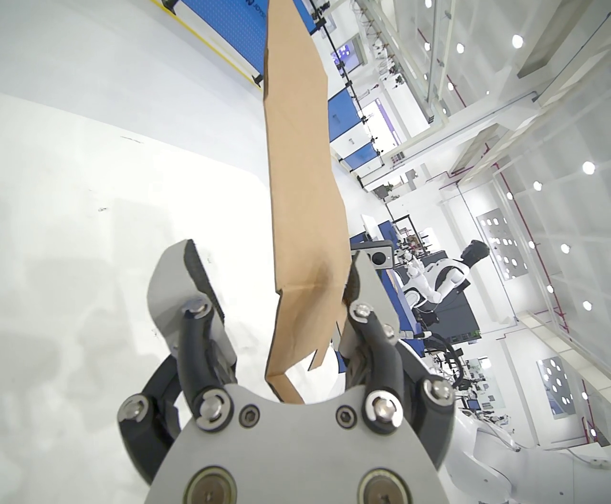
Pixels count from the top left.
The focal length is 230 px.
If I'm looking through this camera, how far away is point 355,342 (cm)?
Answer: 8 centimetres
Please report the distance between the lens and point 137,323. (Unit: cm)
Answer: 26 centimetres
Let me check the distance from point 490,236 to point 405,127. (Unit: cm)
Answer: 403 centimetres
